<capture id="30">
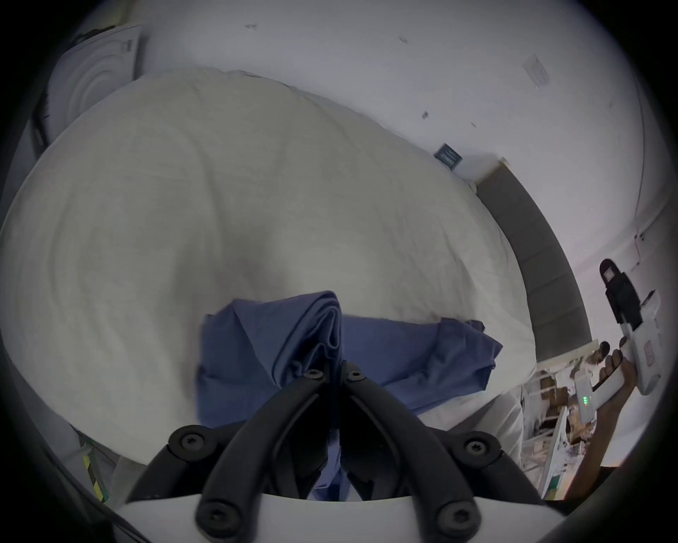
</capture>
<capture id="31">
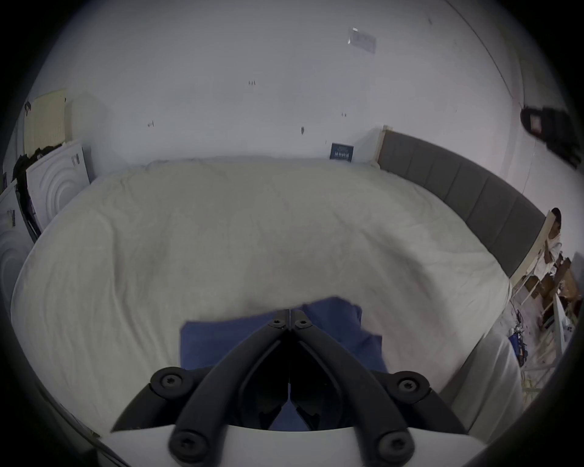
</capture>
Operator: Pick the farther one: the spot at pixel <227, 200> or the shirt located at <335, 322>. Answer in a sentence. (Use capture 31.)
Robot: Between the spot at pixel <227, 200> and the shirt located at <335, 322>, the object deeper in the scene is the spot at pixel <227, 200>.
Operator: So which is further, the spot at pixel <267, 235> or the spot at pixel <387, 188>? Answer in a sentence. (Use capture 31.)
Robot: For the spot at pixel <267, 235> versus the spot at pixel <387, 188>, the deeper object is the spot at pixel <387, 188>.
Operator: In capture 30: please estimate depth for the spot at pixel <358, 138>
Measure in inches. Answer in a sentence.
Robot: The spot at pixel <358, 138> lies at roughly 21.9 inches from the camera.
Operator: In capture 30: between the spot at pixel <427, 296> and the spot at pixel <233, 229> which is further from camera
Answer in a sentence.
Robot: Checking the spot at pixel <427, 296> against the spot at pixel <233, 229>, the farther from the camera turns out to be the spot at pixel <427, 296>.
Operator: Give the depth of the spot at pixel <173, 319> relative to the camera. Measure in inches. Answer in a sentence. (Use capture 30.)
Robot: Relative to the camera, the spot at pixel <173, 319> sits at a depth of 6.3 inches.
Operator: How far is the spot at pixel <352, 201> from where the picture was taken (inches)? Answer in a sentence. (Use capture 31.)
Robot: The scene depth at the spot at pixel <352, 201> is 21.4 inches.
